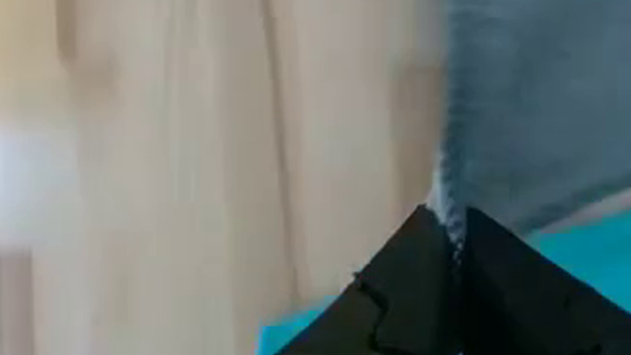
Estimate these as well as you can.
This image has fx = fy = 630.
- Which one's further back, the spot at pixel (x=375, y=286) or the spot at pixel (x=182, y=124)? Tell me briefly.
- Probably the spot at pixel (x=182, y=124).
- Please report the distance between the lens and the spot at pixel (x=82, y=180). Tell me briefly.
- That's 34.1 centimeters.
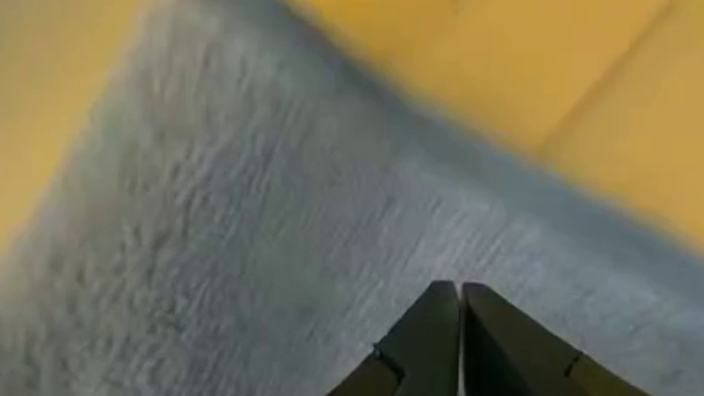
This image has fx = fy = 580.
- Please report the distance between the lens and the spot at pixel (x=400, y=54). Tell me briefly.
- That's 13.2 centimeters.
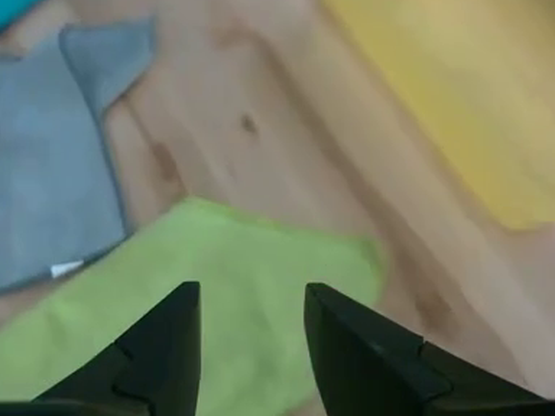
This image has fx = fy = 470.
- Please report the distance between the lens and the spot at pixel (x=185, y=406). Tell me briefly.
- That's 8.0 centimeters.
